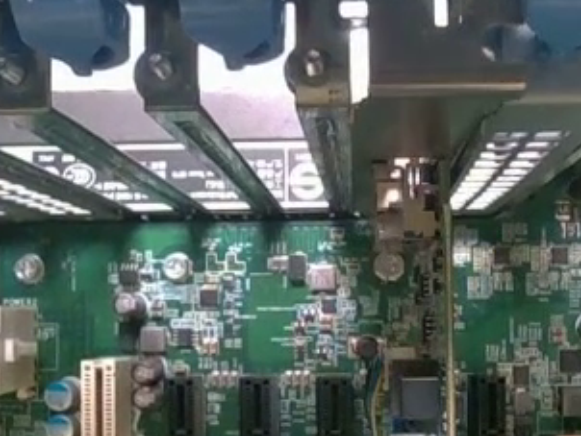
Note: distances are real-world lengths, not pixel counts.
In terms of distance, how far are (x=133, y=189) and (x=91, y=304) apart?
0.185 ft

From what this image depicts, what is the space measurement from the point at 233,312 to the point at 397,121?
0.110 metres

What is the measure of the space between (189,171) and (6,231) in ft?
0.261

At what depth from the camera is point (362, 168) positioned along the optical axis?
146 mm

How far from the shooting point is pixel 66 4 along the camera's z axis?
3.66 inches

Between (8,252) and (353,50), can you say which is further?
(8,252)

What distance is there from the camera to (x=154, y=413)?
8.16 inches

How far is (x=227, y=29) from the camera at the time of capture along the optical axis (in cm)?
9.3

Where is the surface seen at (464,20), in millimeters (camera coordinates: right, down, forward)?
(23, -26, 100)

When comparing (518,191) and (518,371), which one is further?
(518,371)

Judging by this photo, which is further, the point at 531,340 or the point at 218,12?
the point at 531,340

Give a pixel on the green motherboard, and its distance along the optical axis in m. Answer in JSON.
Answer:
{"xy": [287, 273], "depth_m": 0.210}

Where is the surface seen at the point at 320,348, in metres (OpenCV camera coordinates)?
(0.008, 0.036, 0.207)

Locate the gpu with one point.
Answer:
(418, 410)

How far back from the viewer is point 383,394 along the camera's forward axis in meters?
0.203

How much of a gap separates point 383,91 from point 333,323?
0.379ft

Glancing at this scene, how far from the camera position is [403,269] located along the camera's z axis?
206 millimetres

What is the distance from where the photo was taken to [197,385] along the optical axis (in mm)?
203

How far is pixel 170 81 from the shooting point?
0.345 ft
